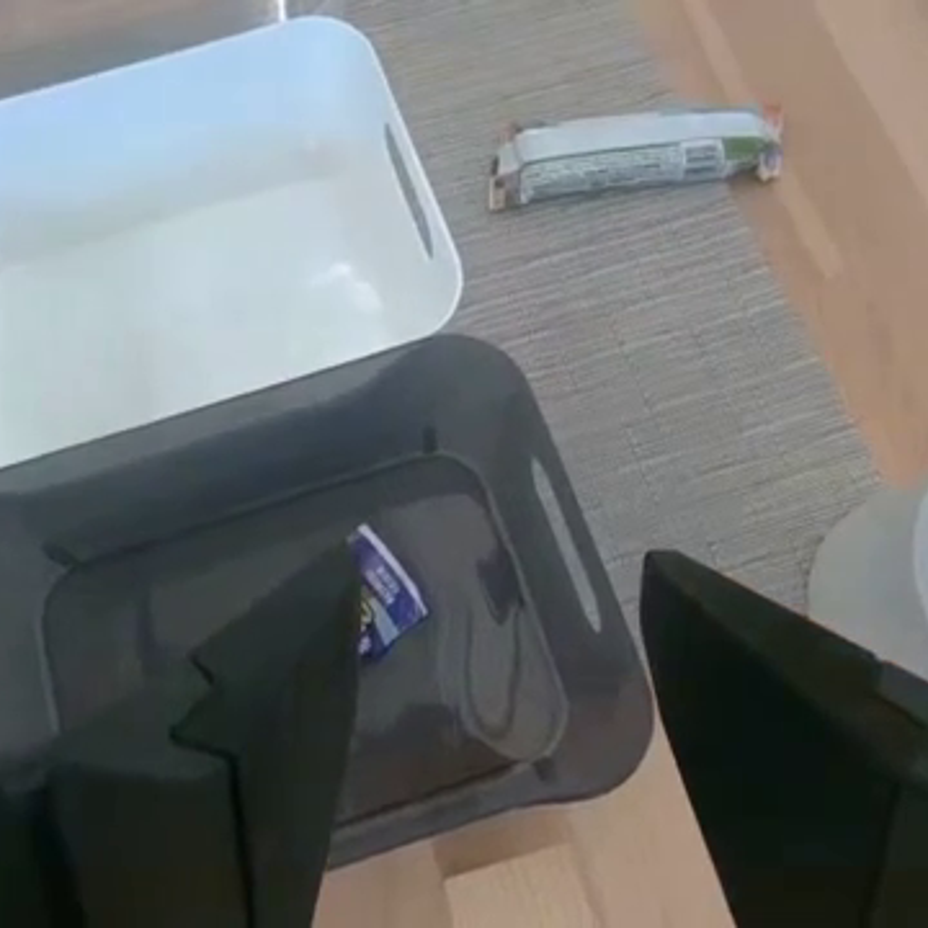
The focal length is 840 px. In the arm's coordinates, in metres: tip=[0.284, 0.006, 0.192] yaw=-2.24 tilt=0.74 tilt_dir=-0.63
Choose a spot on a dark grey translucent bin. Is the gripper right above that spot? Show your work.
Dark grey translucent bin: at (83, 558)
Where the gripper would land: (456, 731)
Offset right in the image: about -0.134 m
Offset up in the image: about 0.058 m
Image right, in the arm's axes = (cos(yaw), sin(yaw)) = (cos(-2.24), sin(-2.24)) = (-0.620, -0.784)
Image up, in the arm's axes = (-sin(yaw), cos(yaw)) = (0.784, -0.620)
Move = offset right * image right + offset up * image up = -0.134 * (-0.620, -0.784) + 0.058 * (0.784, -0.620) = (0.129, 0.069) m
Target = tip + move = (0.284, 0.006) + (0.129, 0.069) = (0.413, 0.075) m
Distance to move = sqrt(0.129^2 + 0.069^2) = 0.146 m
Lined up (within 0.02 m)? 0.146 >= 0.02, so no
